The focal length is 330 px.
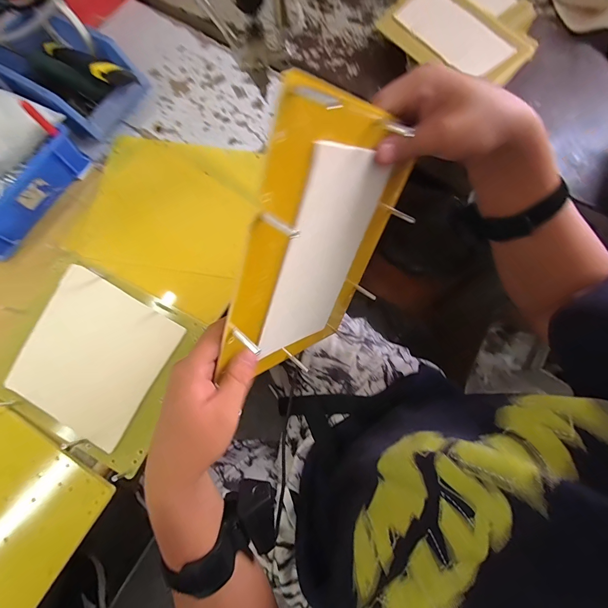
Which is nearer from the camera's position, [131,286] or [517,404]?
[517,404]

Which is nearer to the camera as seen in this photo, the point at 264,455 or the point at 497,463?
the point at 497,463

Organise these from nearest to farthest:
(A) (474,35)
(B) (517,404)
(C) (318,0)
(B) (517,404), (A) (474,35), (C) (318,0)

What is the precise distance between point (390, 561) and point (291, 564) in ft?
0.782

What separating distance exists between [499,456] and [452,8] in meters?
0.652

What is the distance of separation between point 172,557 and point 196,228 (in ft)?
1.219

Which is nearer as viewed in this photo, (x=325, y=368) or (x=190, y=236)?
(x=190, y=236)

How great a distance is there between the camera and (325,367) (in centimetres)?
53.0

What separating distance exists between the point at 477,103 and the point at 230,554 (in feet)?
1.340

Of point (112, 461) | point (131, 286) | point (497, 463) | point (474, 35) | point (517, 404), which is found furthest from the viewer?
point (474, 35)

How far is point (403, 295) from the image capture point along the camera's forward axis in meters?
1.078

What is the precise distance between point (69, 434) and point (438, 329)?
101.9cm

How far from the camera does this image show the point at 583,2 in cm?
52.9

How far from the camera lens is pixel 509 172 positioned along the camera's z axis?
10.78 inches

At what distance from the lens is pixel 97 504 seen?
36.4cm

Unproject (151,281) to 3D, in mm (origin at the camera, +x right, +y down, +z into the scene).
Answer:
(-202, -30, 432)

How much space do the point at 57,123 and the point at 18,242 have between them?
0.553 feet

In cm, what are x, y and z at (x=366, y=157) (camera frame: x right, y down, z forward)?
(4.8, -11.2, 25.0)

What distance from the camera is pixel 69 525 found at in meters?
0.359

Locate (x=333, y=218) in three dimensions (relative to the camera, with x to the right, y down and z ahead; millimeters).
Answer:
(24, -71, 270)

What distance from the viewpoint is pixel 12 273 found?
1.437ft

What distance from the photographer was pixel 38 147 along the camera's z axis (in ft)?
1.428

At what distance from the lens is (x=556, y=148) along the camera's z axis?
1.677 ft
